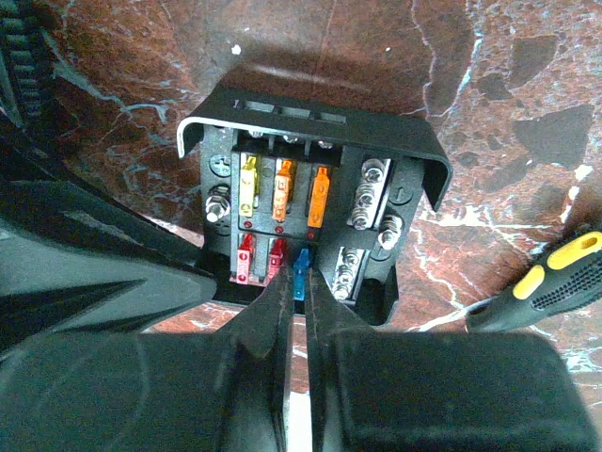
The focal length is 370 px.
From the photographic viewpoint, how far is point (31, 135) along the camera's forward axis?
144mm

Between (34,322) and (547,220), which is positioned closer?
(34,322)

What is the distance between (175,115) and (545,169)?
0.148m

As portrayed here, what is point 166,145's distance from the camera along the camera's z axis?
0.155 m

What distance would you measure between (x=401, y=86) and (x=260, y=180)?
0.199 ft

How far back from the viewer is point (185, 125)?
0.116m

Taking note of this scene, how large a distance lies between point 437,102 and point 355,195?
0.046 m

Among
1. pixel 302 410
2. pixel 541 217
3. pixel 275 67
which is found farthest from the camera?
pixel 302 410

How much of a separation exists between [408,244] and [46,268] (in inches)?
5.55

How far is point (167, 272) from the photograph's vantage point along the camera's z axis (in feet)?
0.436

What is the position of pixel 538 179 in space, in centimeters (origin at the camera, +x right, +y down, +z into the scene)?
(9.5, -2.0, 14.8)

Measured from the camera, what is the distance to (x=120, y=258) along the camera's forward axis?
11.6 cm

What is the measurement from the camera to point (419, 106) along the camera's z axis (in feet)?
0.444

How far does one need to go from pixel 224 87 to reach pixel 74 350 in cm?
12.2

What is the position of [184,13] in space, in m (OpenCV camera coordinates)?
(-0.040, -0.073, 0.124)

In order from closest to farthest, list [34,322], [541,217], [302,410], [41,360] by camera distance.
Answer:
[41,360] → [34,322] → [541,217] → [302,410]

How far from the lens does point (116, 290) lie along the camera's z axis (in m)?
0.123

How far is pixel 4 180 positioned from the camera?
0.096m

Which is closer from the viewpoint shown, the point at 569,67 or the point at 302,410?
the point at 569,67

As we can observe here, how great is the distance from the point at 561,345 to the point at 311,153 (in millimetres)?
186

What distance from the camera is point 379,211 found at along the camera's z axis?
5.31 inches

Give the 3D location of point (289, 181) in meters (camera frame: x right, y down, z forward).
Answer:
(-0.005, -0.016, 0.127)

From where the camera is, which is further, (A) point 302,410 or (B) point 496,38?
(A) point 302,410
